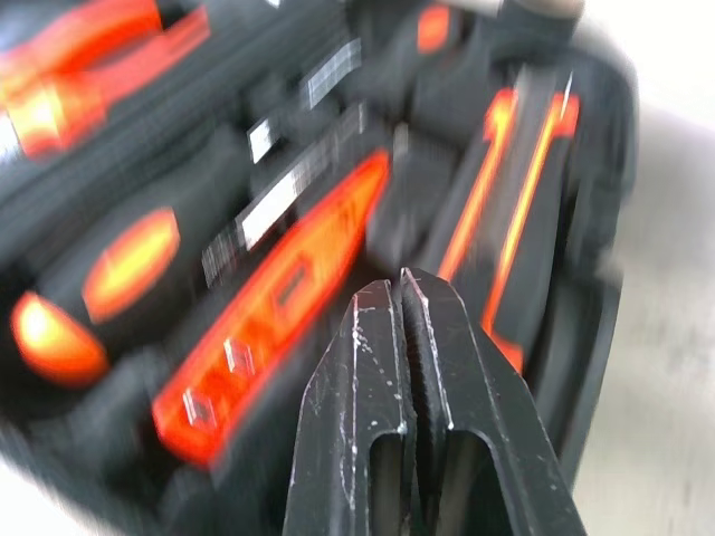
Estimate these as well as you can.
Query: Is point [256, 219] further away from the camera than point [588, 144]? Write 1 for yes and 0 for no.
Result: 0
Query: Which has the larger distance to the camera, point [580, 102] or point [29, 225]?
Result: Point [580, 102].
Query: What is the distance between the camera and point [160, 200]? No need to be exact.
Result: 5 in.
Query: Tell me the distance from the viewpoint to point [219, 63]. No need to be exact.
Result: 6 in.
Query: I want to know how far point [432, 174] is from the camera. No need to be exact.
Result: 6 in.
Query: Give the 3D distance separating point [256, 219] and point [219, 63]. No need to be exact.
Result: 3 in.
